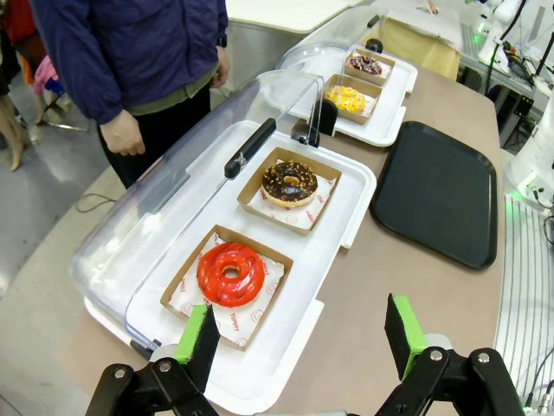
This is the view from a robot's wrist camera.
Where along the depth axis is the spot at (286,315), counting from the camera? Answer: 41.9 centimeters.
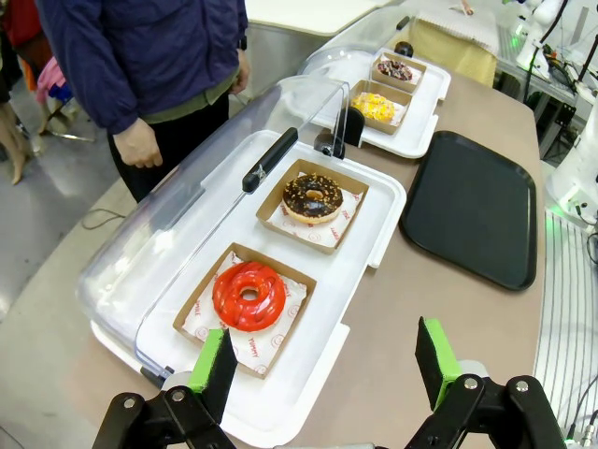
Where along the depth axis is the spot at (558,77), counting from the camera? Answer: 128.1 centimeters.
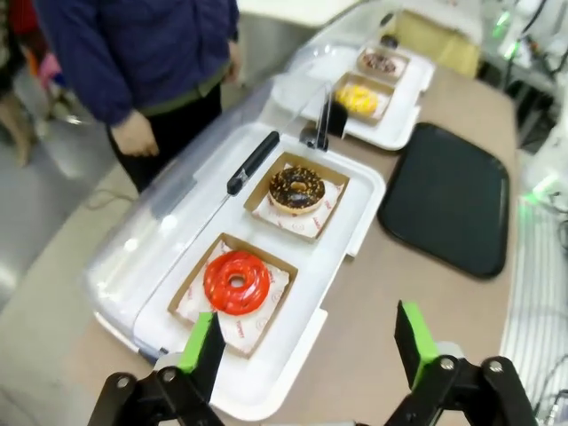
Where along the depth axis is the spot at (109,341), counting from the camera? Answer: 40.8 centimeters.
